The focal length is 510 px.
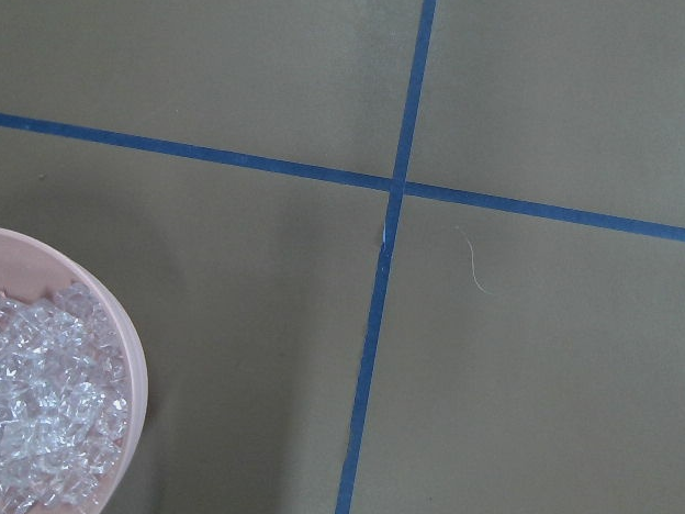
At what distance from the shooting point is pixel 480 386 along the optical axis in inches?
14.61

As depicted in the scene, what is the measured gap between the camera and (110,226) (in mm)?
384

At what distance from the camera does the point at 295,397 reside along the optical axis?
371mm

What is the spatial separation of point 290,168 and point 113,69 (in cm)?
16.0

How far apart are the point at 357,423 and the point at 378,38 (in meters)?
0.294

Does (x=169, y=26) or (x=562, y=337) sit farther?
(x=169, y=26)

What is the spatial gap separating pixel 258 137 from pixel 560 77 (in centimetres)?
23.9

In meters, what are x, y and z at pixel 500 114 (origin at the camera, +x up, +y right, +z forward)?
(0.110, 0.122, 0.391)

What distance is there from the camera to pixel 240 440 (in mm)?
368

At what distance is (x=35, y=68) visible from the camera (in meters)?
0.398

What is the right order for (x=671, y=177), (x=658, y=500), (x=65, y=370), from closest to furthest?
(x=65, y=370), (x=658, y=500), (x=671, y=177)

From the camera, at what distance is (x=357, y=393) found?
14.61 inches

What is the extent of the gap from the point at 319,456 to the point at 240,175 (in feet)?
0.710

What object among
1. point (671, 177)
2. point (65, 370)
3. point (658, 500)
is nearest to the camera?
point (65, 370)

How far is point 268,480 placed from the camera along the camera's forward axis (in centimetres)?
36.5

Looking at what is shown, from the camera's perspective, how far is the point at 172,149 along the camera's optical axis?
1.280ft

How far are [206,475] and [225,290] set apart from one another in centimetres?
13.3

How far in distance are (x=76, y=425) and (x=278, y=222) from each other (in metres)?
0.191

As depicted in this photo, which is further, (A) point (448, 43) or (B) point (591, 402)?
(A) point (448, 43)

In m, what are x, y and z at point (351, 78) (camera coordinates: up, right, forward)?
(0.139, 0.007, 0.395)

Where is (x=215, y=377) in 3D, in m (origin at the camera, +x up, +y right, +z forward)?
(-0.088, -0.093, 0.373)

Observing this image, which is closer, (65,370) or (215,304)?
(65,370)

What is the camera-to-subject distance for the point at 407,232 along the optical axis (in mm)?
383
